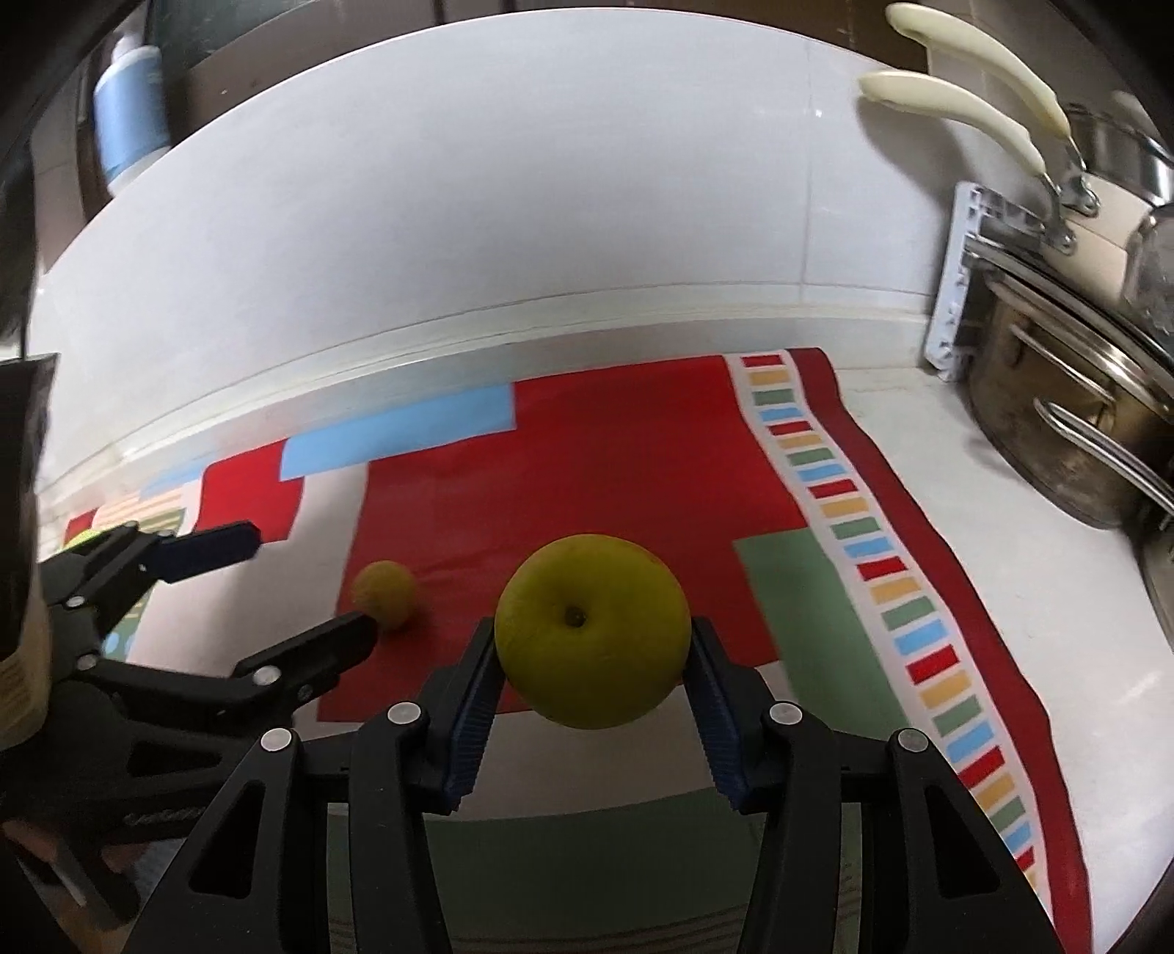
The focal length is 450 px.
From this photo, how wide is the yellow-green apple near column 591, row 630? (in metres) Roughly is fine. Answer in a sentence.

The width across the yellow-green apple near column 591, row 630 works out to 0.04 m.

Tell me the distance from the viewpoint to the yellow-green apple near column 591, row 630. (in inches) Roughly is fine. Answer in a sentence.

The estimated depth of the yellow-green apple near column 591, row 630 from the camera is 4 in.

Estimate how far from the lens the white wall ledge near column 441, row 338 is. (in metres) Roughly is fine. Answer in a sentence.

In camera coordinates, the white wall ledge near column 441, row 338 has a depth of 0.25 m.

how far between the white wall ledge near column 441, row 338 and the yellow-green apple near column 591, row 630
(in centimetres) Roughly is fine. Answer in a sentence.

The vector from the white wall ledge near column 441, row 338 to the yellow-green apple near column 591, row 630 has a length of 23 cm.

